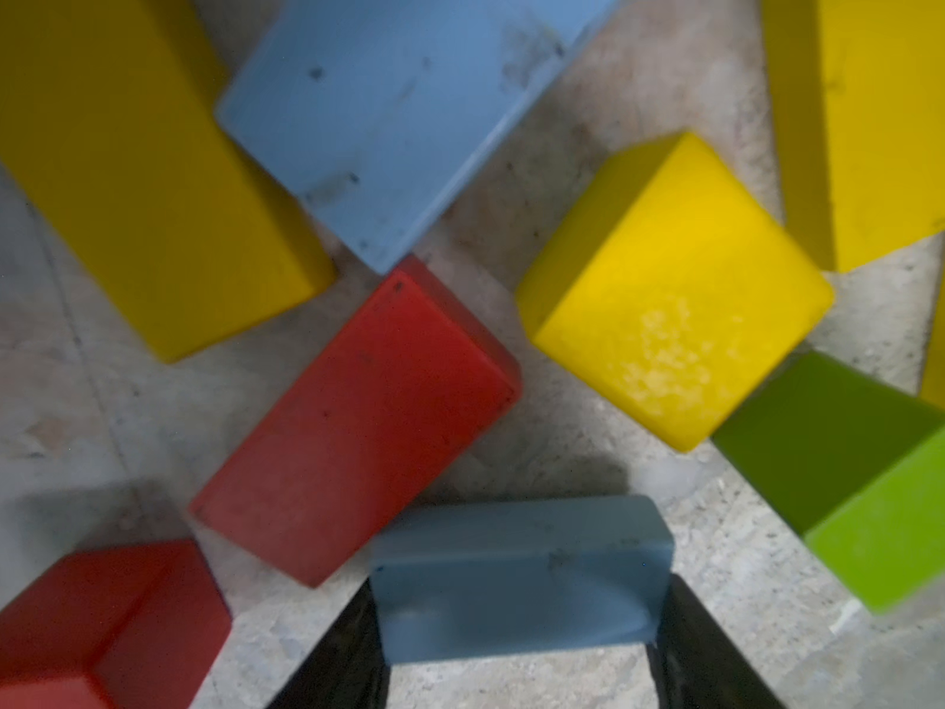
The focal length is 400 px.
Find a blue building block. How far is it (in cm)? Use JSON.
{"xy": [499, 577], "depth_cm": 7.9}
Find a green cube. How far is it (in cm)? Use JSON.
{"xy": [869, 468], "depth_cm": 6.8}
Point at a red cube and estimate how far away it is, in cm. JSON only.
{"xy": [413, 380], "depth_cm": 6.9}
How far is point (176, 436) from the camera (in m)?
0.086
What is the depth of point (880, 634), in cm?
12.9
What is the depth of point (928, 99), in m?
0.062
